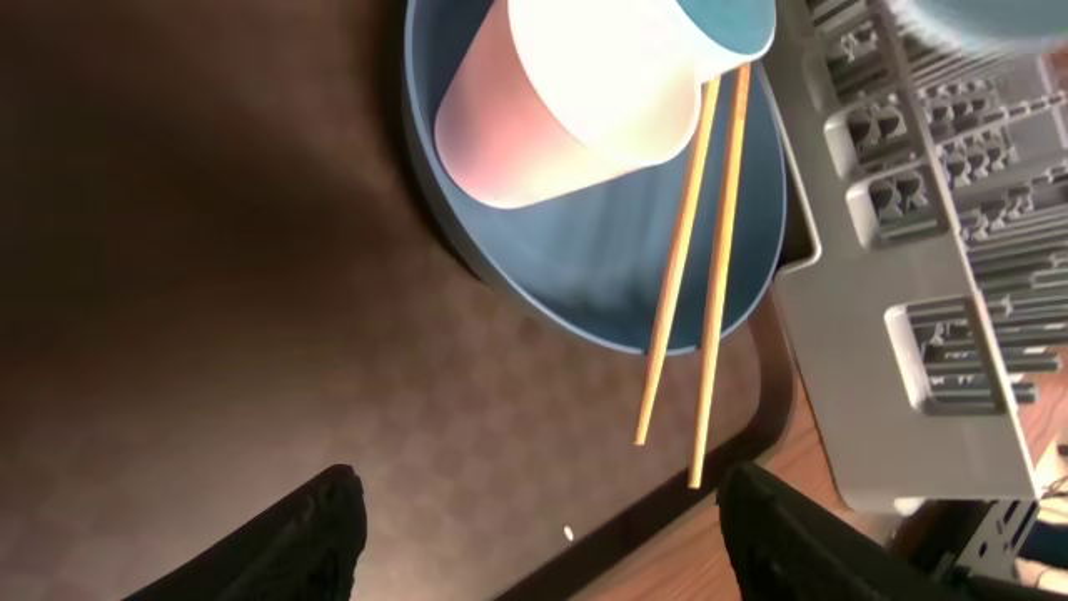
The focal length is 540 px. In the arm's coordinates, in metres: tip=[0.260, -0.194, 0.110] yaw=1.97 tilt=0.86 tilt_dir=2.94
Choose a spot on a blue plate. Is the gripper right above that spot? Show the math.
Blue plate: at (569, 251)
Spot straight below the gripper: (353, 456)
Offset right in the picture: about 0.090 m
Offset up in the picture: about 0.091 m
Picture right, in the arm's axes = (cos(yaw), sin(yaw)) = (cos(1.97), sin(1.97)) = (-0.389, 0.921)
Picture up, in the arm's axes = (-sin(yaw), cos(yaw)) = (-0.921, -0.389)
Move = offset right * picture right + offset up * picture up = 0.090 * (-0.389, 0.921) + 0.091 * (-0.921, -0.389) = (-0.119, 0.047) m
Goal = tip + move = (0.260, -0.194) + (-0.119, 0.047) = (0.141, -0.147) m
Distance to move = sqrt((-0.119)^2 + 0.047^2) = 0.128 m
Lined up (within 0.02 m)? 0.128 >= 0.02, so no
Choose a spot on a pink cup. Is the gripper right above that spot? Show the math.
Pink cup: at (569, 111)
Spot straight below the gripper: (353, 456)
Offset right in the picture: about 0.029 m
Offset up in the picture: about 0.100 m
Picture right, in the arm's axes = (cos(yaw), sin(yaw)) = (cos(1.97), sin(1.97)) = (-0.389, 0.921)
Picture up, in the arm's axes = (-sin(yaw), cos(yaw)) = (-0.921, -0.389)
Move = offset right * picture right + offset up * picture up = 0.029 * (-0.389, 0.921) + 0.100 * (-0.921, -0.389) = (-0.103, -0.012) m
Goal = tip + move = (0.260, -0.194) + (-0.103, -0.012) = (0.157, -0.206) m
Distance to move = sqrt((-0.103)^2 + (-0.012)^2) = 0.104 m
Lined up (within 0.02 m)? 0.104 >= 0.02, so no
